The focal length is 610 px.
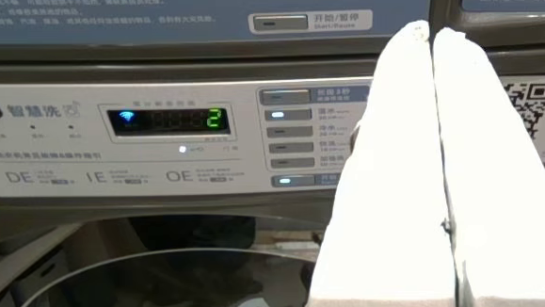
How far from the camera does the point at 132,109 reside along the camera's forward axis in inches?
14.92

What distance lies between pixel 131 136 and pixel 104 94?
37 millimetres

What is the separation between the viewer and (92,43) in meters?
0.340

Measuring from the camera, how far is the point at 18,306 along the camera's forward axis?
2.043ft

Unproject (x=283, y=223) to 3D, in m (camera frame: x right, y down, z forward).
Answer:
(0.009, 0.054, 0.502)

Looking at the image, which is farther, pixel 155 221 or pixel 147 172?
pixel 155 221

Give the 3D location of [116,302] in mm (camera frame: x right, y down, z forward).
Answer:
(-147, 140, 637)

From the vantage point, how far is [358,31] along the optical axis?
12.76 inches

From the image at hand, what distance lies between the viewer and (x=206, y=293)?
0.610 metres

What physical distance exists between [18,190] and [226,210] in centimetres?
13.8

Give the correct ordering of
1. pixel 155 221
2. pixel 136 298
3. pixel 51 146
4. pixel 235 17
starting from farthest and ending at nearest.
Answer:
pixel 136 298
pixel 155 221
pixel 51 146
pixel 235 17

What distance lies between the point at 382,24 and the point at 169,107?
0.444 feet

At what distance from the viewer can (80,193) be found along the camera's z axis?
1.470 feet

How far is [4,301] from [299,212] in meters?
0.319

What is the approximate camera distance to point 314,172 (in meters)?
0.422

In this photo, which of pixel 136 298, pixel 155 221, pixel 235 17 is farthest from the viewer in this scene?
pixel 136 298

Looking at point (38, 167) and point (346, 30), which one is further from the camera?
point (38, 167)

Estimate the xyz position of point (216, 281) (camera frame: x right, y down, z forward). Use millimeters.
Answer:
(-51, 115, 594)

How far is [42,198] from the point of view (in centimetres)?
45.9

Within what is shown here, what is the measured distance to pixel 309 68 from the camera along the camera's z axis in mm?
346

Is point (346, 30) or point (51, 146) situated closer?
point (346, 30)

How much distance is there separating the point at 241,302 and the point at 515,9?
402mm

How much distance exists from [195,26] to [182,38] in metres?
0.011
